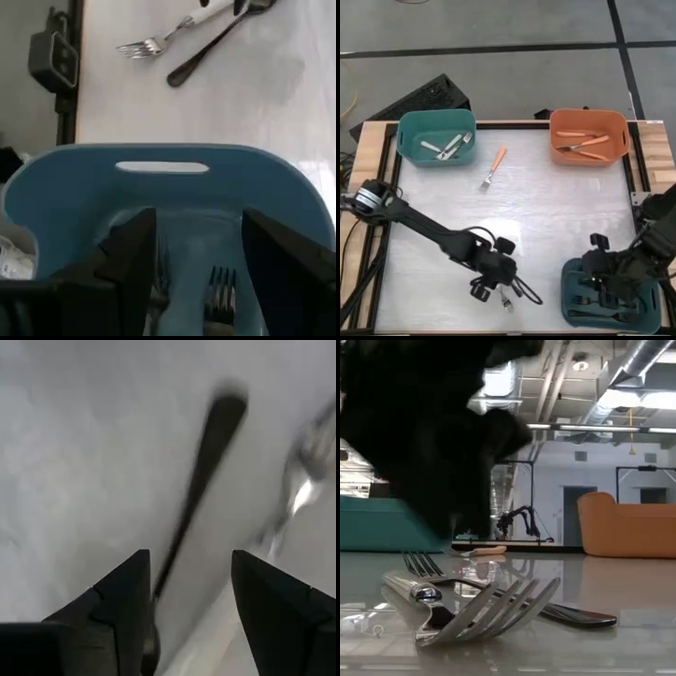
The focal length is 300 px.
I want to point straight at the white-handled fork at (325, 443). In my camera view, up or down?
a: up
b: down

a: up

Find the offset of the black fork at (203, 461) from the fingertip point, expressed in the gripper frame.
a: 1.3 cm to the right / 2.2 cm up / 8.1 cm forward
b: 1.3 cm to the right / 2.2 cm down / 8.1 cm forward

a: 1.3 cm to the right / 2.2 cm up / 8.1 cm forward

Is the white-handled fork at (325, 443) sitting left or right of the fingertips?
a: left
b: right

b: right

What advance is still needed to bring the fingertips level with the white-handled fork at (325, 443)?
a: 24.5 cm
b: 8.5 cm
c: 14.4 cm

b: 8.5 cm

